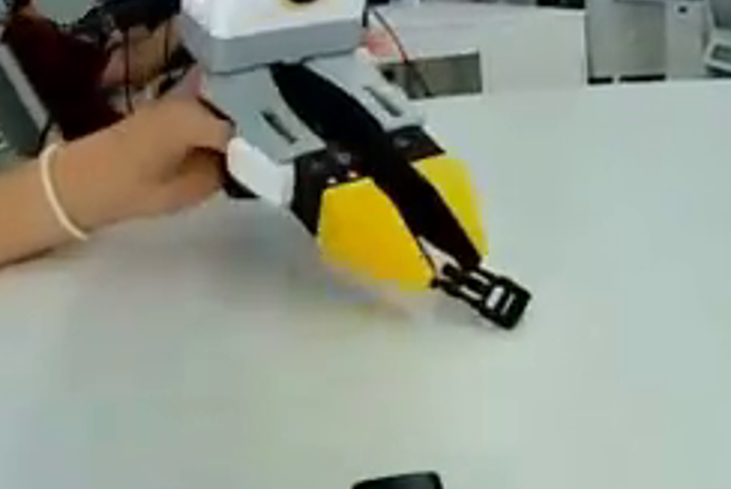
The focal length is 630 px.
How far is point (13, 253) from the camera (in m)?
0.297
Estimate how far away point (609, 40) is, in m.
4.396
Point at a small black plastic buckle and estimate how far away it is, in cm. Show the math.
Position in the image: (477, 286)
Edge pixels: (440, 270), (523, 312)
Size in the image = √((523 − 440)² + (312 − 270)²) = 93 px
True size ≈ 3.2 cm
Distance from the camera = focal length × true size / size in the image = 630 × 3.2 / 93 = 21.7 cm
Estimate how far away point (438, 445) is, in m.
0.161
